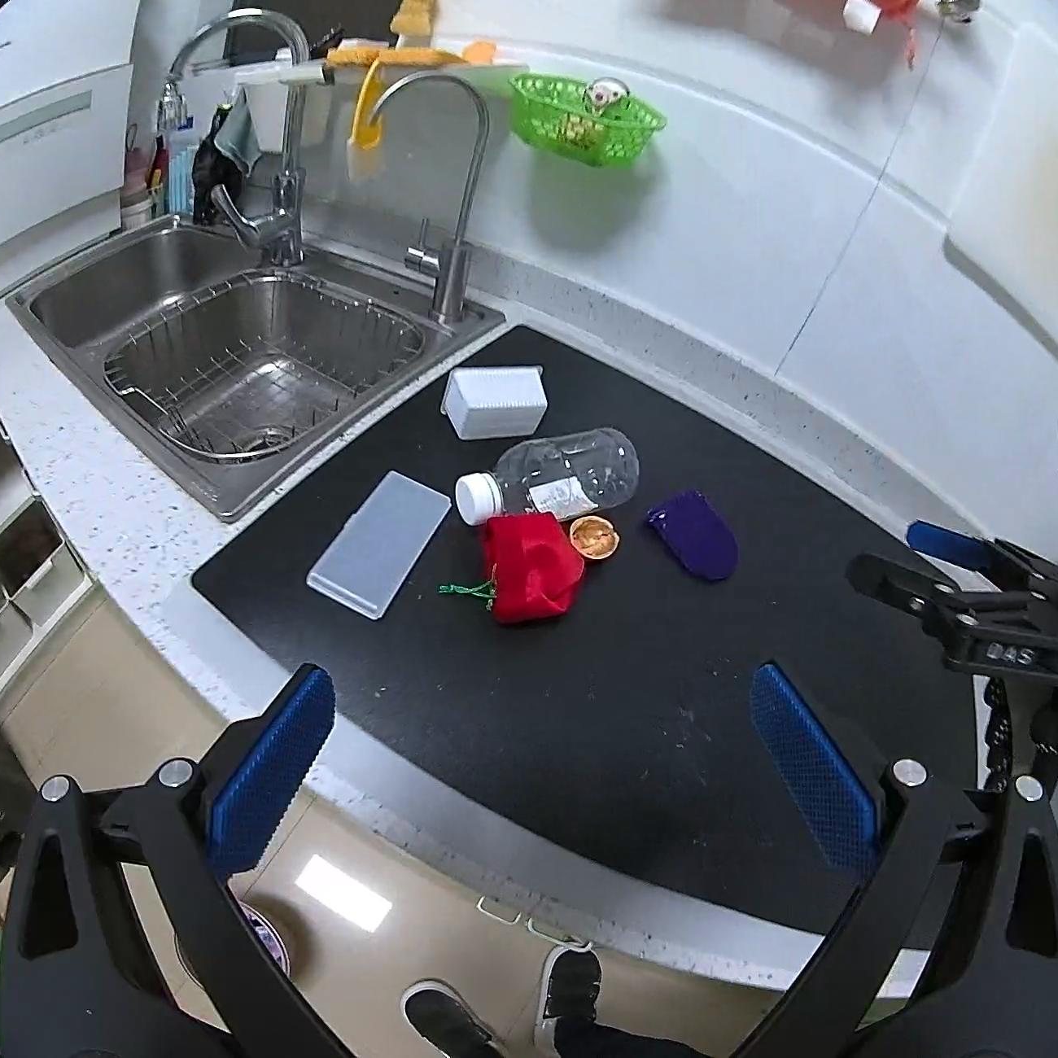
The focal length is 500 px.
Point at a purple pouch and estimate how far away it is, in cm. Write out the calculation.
Position in the image: (694, 534)
Endpoints: (666, 500), (730, 576)
Size in pixels = sqrt((730 - 666)**2 + (576 - 500)**2) = 99 px
True size ~ 7.8 cm
Distance from the camera = focal length * true size / size in pixels = 500 * 7.8 / 99 = 39.4 cm
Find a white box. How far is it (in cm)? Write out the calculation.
Position in the image: (495, 401)
Endpoints: (441, 404), (547, 402)
Size in pixels = sqrt((547 - 441)**2 + (404 - 402)**2) = 106 px
True size ~ 8.5 cm
Distance from the camera = focal length * true size / size in pixels = 500 * 8.5 / 106 = 40.1 cm
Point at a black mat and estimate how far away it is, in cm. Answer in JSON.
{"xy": [580, 717], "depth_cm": 27.0}
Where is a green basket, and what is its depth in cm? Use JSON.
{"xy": [588, 123], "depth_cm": 33.4}
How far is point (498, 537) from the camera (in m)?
0.28
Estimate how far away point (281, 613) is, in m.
0.26
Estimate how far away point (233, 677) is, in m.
0.23
